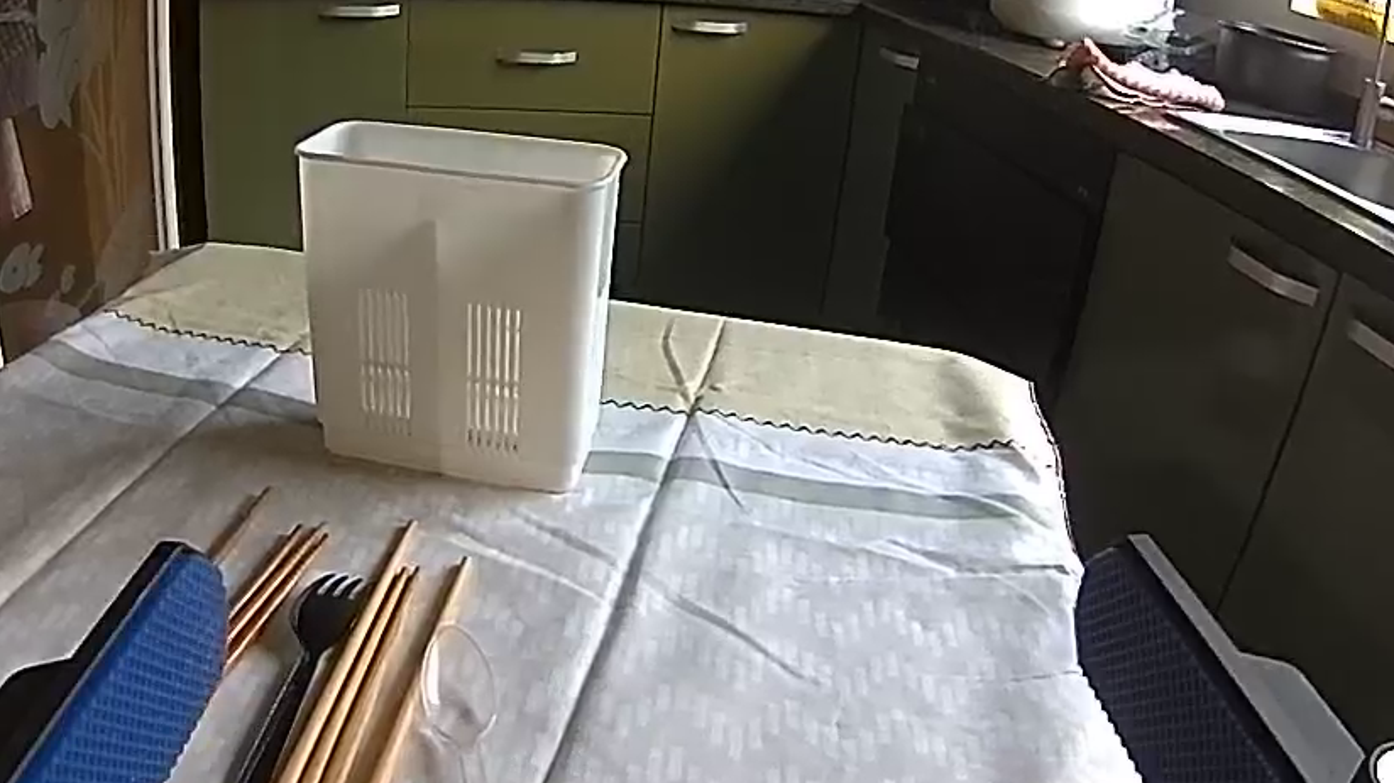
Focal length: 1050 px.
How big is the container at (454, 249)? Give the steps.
Physical size ~ 16.5 cm
Edges: (428, 468), (463, 130)
Size in pixels = sqrt((463 - 428)**2 + (468 - 130)**2) = 340 px
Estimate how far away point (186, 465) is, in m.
0.482
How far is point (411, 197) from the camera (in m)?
0.443
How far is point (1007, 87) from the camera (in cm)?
141.1
